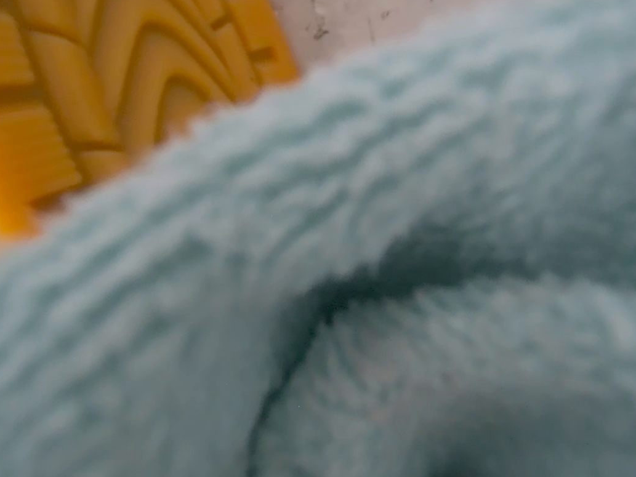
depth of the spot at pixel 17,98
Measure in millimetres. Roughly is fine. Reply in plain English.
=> Maybe 62 mm.
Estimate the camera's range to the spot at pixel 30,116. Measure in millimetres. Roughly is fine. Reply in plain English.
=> About 62 mm from the camera.
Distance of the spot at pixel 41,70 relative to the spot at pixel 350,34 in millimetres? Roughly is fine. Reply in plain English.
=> Around 76 mm.
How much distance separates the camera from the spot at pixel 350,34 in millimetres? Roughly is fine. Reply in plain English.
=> 112 mm from the camera.
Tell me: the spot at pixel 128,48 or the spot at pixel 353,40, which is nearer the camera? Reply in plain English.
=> Looks like the spot at pixel 128,48.
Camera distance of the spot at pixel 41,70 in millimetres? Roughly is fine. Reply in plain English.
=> 64 mm, roughly.
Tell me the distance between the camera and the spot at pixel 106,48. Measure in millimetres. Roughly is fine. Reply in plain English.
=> About 74 mm.
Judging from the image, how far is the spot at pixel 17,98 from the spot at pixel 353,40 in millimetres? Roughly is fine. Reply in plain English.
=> Close to 81 mm.
